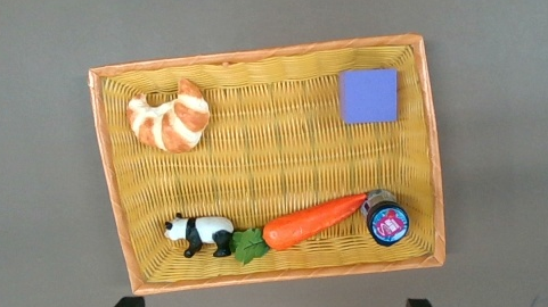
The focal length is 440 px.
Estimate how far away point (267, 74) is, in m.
0.55
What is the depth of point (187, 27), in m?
0.56
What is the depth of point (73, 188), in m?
0.59
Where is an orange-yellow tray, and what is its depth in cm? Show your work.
Location: (119, 210)
Edge pixels: (108, 182), (438, 148)
Size in pixels = sqrt((438 - 108)^2 + (182 - 148)^2) = 332 px
Real size ≈ 39.6 cm
Depth = focal length * real size / size in pixels = 440 * 39.6 / 332 = 52.5 cm
